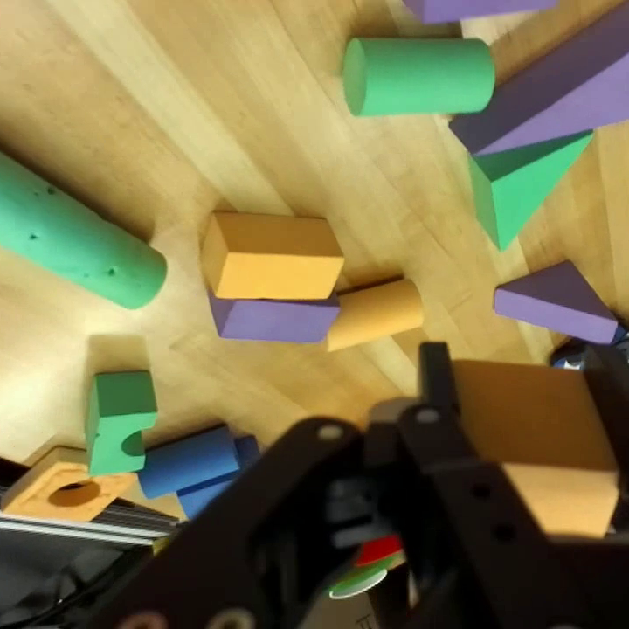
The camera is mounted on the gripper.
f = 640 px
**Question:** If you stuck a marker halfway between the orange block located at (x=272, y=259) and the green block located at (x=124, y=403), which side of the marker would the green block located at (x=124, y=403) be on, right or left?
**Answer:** left

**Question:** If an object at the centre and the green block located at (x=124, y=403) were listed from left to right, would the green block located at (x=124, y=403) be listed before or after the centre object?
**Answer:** before

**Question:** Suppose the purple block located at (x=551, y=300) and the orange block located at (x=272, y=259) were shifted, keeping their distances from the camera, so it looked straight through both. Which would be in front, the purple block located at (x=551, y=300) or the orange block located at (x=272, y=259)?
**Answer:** the orange block

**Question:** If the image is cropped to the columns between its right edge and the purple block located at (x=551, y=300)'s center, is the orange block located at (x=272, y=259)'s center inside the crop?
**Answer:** no

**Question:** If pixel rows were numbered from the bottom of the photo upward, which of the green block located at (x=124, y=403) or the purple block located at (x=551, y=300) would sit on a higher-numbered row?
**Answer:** the purple block

